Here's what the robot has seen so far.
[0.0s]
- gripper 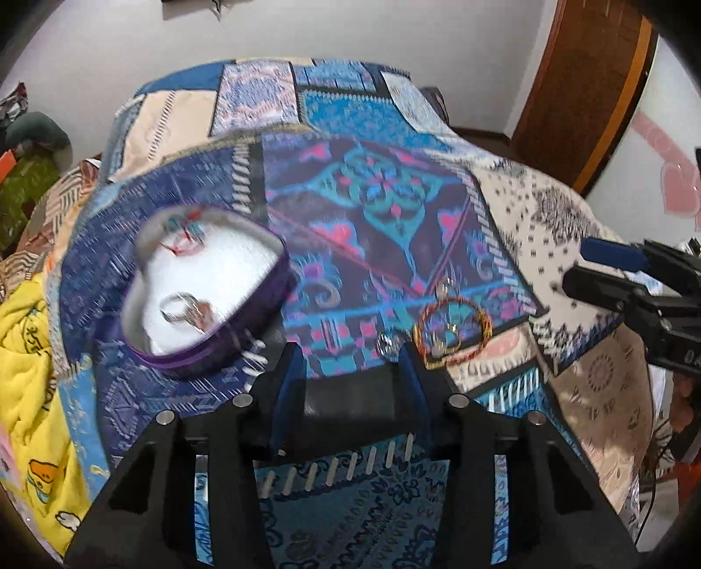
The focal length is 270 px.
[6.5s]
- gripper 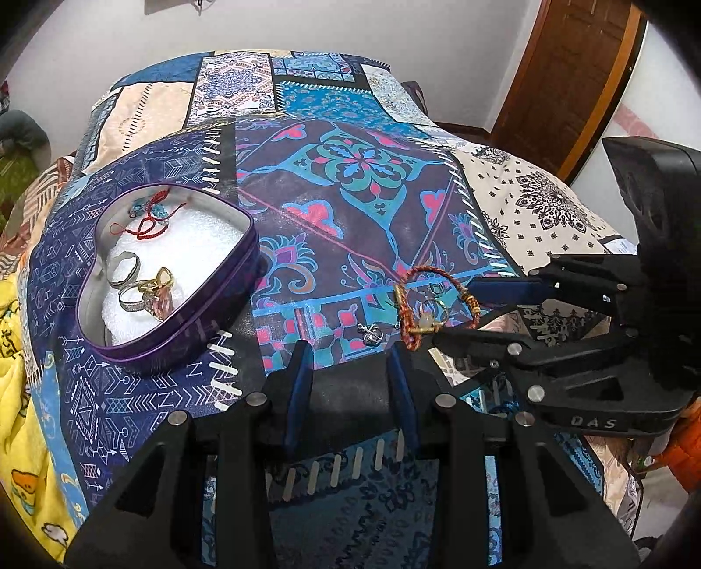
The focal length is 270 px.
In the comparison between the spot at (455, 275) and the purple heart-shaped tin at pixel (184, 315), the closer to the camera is the purple heart-shaped tin at pixel (184, 315).
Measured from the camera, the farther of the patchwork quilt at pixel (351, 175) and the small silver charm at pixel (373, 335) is the patchwork quilt.
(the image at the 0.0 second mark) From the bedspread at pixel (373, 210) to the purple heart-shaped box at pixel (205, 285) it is 12 cm.
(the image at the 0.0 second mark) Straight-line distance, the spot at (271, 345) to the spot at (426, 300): 10 cm.
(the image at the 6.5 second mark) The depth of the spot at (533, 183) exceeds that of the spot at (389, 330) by 9 cm.
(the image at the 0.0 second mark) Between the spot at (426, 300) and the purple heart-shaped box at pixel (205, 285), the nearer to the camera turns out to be the purple heart-shaped box at pixel (205, 285).
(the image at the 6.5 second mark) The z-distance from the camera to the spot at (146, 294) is 9 cm.
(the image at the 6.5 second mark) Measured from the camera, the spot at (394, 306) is 15 cm away.
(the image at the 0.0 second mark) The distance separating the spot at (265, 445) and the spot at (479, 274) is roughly 19 cm.
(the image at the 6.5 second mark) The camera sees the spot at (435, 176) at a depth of 20 cm.
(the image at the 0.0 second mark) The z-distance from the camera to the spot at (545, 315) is 17 cm.
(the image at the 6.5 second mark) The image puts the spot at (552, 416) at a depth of 7 cm.
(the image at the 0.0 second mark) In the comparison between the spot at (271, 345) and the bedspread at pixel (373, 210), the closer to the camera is the spot at (271, 345).
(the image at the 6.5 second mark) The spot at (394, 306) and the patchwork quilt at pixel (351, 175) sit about 9 cm from each other.
